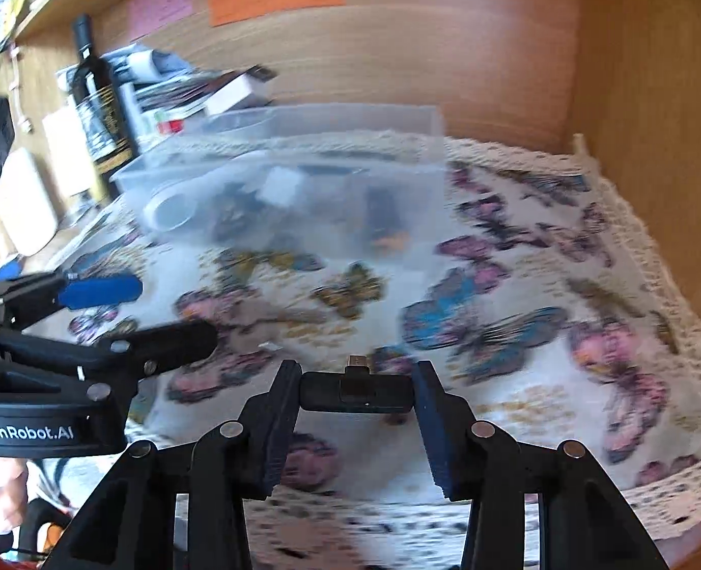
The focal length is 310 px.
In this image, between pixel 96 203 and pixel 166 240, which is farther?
pixel 96 203

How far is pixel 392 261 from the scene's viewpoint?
8.13 inches

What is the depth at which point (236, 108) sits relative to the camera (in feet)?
1.17

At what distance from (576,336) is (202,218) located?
25.2 cm

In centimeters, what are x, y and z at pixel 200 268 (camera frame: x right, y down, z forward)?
(-10.9, -1.3, 21.2)

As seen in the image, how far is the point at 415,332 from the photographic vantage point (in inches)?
6.53

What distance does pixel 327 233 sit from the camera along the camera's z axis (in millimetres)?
199

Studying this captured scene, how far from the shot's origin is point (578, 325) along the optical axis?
13.5 cm

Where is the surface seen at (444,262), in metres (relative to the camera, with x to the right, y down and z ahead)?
(0.064, -0.015, 0.206)

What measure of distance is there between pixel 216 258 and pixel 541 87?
443 mm

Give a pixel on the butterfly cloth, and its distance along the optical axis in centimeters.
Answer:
[515, 363], 12.5 centimeters

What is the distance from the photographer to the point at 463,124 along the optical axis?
37.9 cm

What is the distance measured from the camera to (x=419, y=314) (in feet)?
0.57

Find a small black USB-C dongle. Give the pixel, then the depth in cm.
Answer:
(355, 392), 10.8 cm

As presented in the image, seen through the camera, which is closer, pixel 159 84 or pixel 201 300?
pixel 201 300

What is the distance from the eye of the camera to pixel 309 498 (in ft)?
0.34

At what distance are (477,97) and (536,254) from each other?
0.27 m

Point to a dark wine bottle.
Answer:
[100, 104]

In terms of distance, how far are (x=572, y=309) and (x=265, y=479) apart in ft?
0.55

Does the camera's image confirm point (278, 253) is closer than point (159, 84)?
Yes
